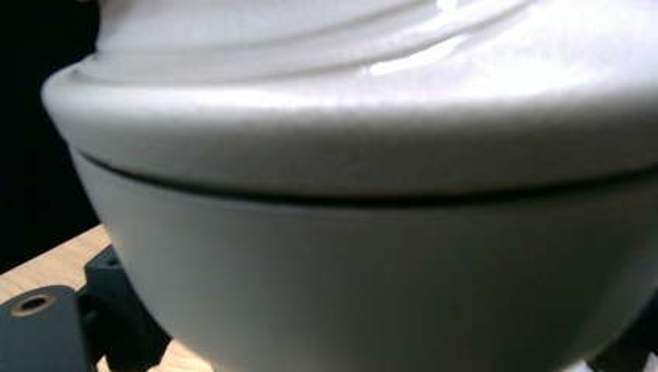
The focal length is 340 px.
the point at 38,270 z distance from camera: 0.42 metres
